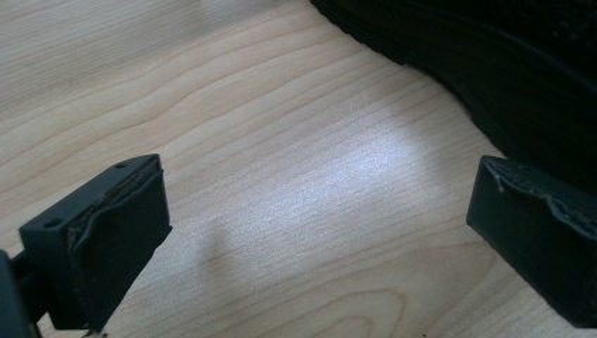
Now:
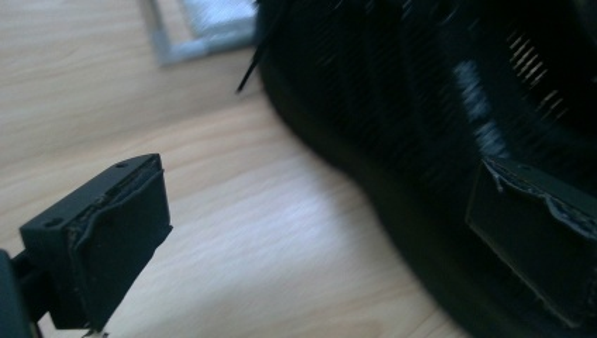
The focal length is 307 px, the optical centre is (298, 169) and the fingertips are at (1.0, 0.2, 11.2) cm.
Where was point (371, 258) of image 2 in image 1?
[456, 171]
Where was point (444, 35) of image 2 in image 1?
out of view
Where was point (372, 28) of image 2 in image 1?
out of view
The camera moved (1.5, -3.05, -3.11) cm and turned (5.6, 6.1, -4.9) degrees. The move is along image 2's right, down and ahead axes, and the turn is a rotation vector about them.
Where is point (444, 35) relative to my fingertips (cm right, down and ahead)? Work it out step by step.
In image 1: out of view, so can't triangulate
Depth ≈ 12.4 cm
Right of the camera = (x - centre x) * depth / focal length = (444 - 298) * 12.4 / 307 = 5.9 cm
Down from the camera = (y - centre y) * depth / focal length = (35 - 169) * 12.4 / 307 = -5.4 cm
Offset = (right, down, depth) - fingertips = (5.9, -5.4, 12.4) - (1.0, 0.2, 11.2) = (4.9, -5.6, 1.2) cm
If I closed now, would that point be between the fingertips? no
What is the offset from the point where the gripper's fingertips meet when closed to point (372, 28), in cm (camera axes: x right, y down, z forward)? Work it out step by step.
In image 1: out of view, so can't triangulate
Depth ≈ 14.0 cm
Right of the camera = (x - centre x) * depth / focal length = (372 - 298) * 14.0 / 307 = 3.4 cm
Down from the camera = (y - centre y) * depth / focal length = (28 - 169) * 14.0 / 307 = -6.4 cm
Offset = (right, down, depth) - fingertips = (3.4, -6.4, 14.0) - (1.0, 0.2, 11.2) = (2.4, -6.6, 2.8) cm
If I closed now, would that point be between the fingertips? no
